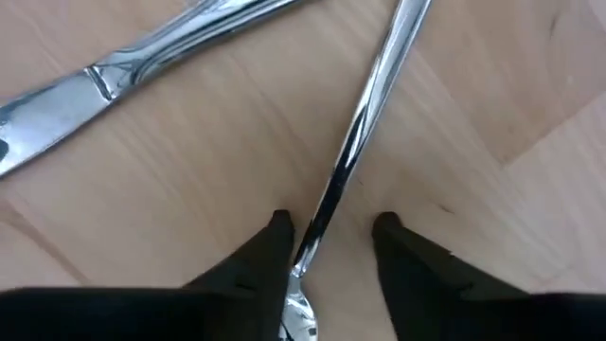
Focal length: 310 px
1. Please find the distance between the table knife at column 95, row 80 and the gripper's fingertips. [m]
0.085 metres
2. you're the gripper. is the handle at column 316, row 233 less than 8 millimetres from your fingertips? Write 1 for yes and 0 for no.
0
